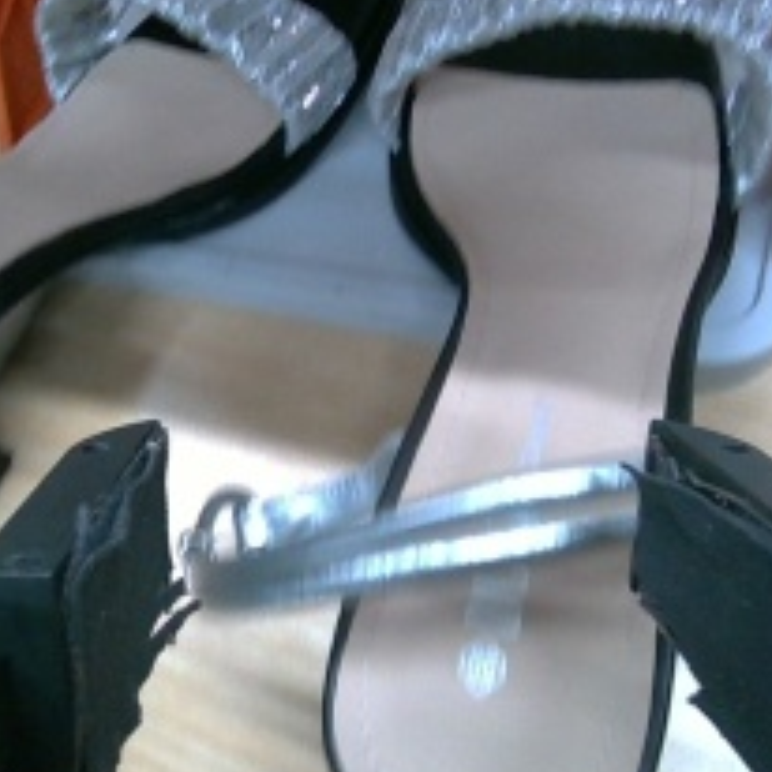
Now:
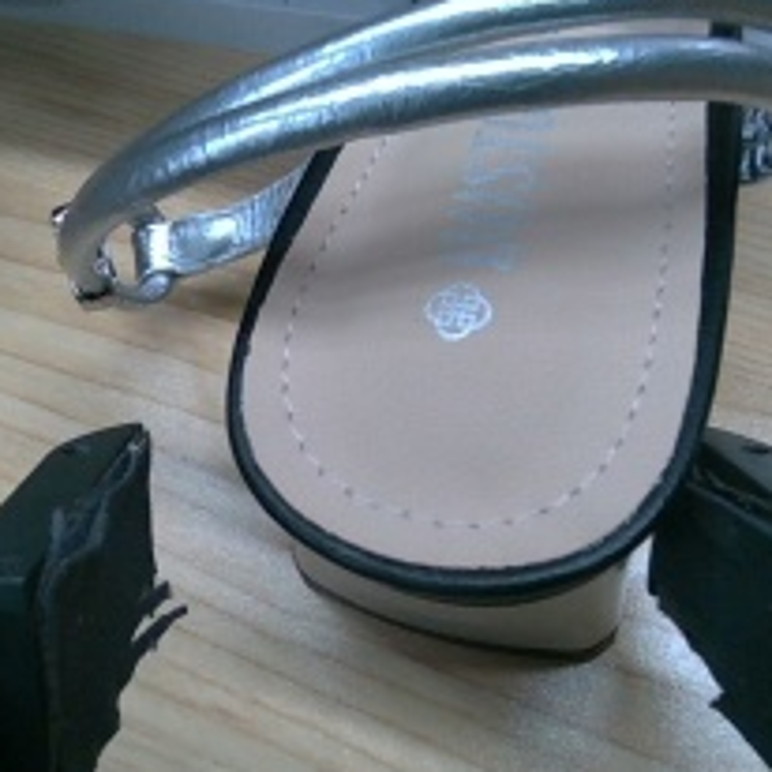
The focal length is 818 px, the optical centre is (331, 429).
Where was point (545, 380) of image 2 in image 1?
[545, 716]
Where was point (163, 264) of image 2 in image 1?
[256, 543]
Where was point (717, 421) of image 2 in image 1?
hidden
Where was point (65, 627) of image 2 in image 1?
on the gripper
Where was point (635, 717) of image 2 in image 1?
out of view
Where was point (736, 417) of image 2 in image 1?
hidden
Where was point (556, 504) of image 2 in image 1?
out of view
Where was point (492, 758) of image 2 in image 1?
out of view
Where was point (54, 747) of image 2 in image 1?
on the gripper
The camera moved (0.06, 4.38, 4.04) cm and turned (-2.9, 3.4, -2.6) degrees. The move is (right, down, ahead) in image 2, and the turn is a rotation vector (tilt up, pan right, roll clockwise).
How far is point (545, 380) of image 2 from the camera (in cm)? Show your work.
In image 1: (545, 716)
Lens distortion: small
With the camera's turn undone = (545, 716) rotated by (2.9, -3.4, 2.6) degrees = (479, 675)
Disparity in y = 675 - 380 = 295 px
Pixels from centre = 675 - 429 = 246 px
Depth = (focal length × move down - pixels from centre × move ahead) / disparity = (818 × 4.38 - 246 × 4.04) / 295 = (3582.84 - 993.84) / 295 = 2589 / 295 = 8.8 cm
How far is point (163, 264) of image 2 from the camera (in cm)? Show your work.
In image 1: (256, 543)
Lens distortion: small
With the camera's turn undone = (256, 543) rotated by (2.9, -3.4, 2.6) degrees = (203, 497)
Disparity in y = 497 - 264 = 233 px
Pixels from centre = 497 - 429 = 68 px
Depth = (focal length × move down - pixels from centre × move ahead) / disparity = (818 × 4.38 - 68 × 4.04) / 233 = (3582.84 - 274.72) / 233 = 3308.12 / 233 = 14.2 cm
